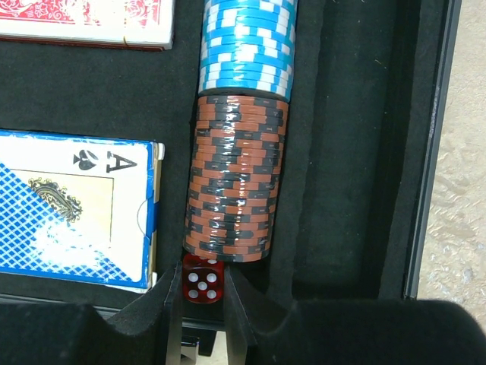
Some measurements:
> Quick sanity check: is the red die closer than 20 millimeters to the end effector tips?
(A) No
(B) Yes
B
